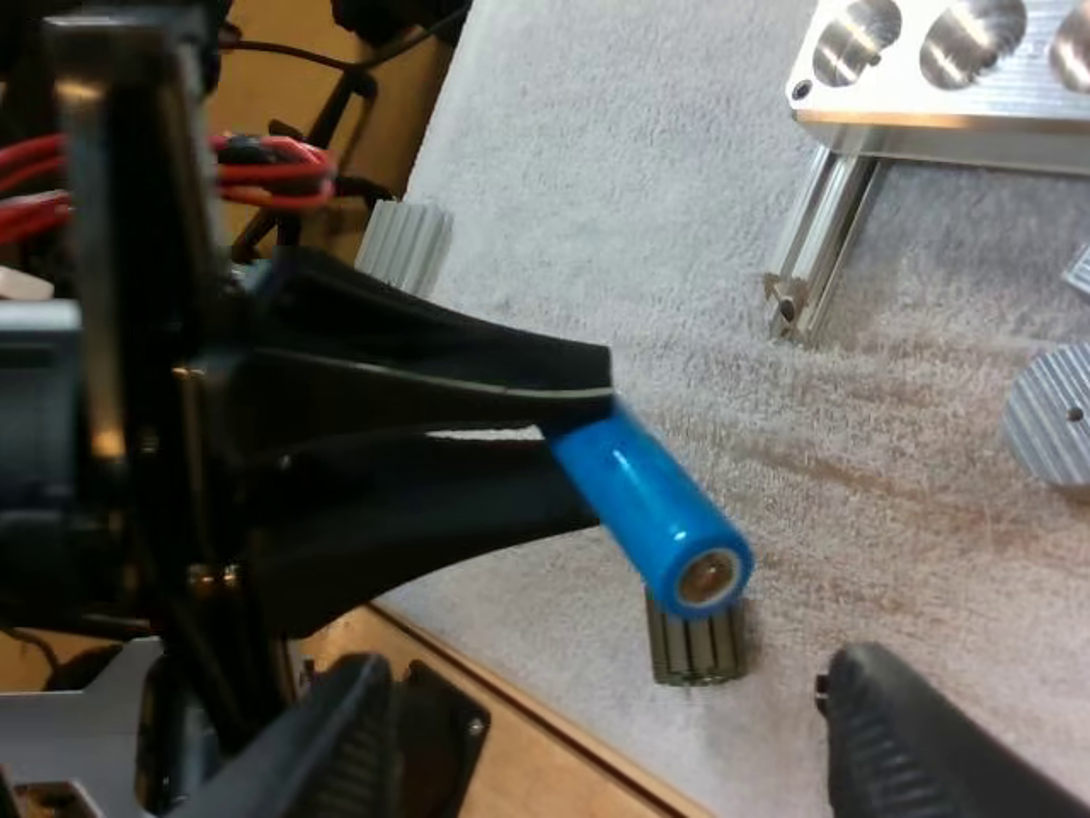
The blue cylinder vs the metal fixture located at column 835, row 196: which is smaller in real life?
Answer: the blue cylinder
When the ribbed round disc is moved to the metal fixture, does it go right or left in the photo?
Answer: left
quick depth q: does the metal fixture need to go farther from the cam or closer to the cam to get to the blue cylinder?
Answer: closer
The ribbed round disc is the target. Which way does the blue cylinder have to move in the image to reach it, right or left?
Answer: right
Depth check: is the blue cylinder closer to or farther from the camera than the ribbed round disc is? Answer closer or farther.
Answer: closer
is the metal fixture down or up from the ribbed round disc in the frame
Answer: up
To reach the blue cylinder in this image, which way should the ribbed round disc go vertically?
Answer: down
